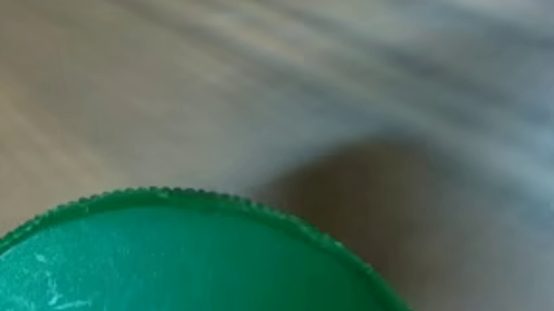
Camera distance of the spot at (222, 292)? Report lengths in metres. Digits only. 0.064
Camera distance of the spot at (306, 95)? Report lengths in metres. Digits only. 0.193
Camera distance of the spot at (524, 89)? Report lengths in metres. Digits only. 0.179
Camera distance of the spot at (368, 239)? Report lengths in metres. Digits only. 0.189
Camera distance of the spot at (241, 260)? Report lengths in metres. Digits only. 0.065
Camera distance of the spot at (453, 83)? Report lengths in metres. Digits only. 0.184
